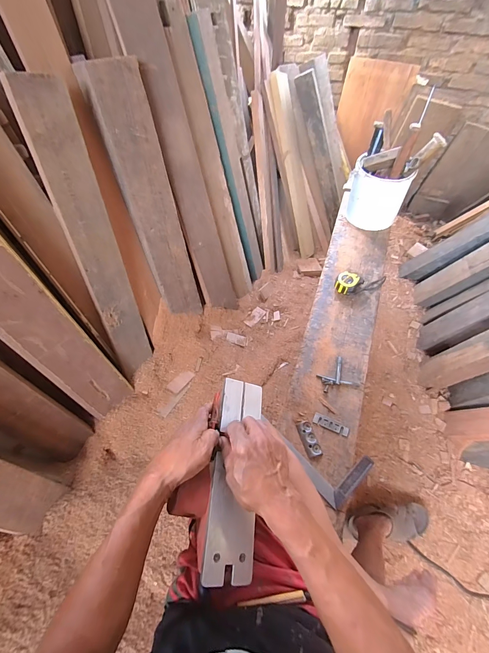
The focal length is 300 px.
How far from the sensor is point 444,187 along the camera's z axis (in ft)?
5.81

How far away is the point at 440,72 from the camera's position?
1416mm

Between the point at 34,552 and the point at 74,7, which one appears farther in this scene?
the point at 74,7

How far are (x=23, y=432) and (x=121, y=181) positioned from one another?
2.244ft

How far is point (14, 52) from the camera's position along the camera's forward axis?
616 millimetres

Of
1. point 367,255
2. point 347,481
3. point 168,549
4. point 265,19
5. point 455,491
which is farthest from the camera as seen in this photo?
point 265,19

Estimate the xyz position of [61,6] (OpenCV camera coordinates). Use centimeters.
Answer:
(-44.4, -77.2, 72.7)

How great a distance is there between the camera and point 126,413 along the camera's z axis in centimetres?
90.2

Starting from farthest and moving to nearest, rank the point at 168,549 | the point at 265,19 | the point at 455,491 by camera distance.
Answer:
1. the point at 265,19
2. the point at 455,491
3. the point at 168,549

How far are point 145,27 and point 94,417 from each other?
40.02 inches

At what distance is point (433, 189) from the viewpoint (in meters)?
1.79

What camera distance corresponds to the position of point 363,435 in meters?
1.26

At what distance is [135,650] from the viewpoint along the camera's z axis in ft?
1.89

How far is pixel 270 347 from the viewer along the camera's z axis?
3.796 feet

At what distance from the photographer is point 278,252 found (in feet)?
5.09

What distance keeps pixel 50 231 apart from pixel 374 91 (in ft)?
5.59

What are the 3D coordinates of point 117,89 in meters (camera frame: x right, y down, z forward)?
(-0.290, -0.538, 0.685)

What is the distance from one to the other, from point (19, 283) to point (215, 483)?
56.5 centimetres

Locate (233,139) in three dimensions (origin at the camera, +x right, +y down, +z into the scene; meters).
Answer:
(-0.039, -0.652, 1.052)

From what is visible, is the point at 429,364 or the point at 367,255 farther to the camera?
the point at 429,364

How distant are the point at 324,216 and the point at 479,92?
88.9 centimetres

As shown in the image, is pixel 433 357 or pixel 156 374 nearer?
pixel 156 374

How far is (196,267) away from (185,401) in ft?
1.52
